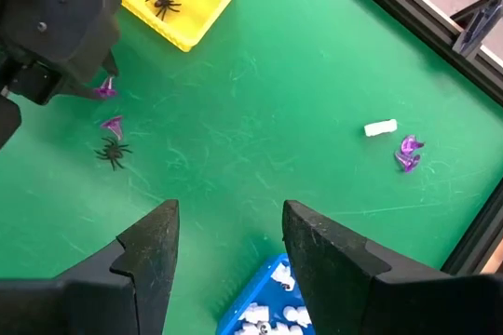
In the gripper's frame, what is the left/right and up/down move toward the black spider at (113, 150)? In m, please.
Left by 0.106 m, down by 0.035 m
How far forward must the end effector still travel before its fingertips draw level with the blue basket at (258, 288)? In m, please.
About 0.102 m
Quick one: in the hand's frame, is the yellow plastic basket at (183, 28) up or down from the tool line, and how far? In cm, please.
Up by 7.8 cm
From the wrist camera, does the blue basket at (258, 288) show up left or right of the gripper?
Right
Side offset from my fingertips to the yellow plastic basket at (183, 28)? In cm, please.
Left by 3.7 cm
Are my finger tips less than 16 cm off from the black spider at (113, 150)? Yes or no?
No
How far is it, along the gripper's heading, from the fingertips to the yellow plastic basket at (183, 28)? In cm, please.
About 23.6 cm
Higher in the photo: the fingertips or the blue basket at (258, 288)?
The fingertips
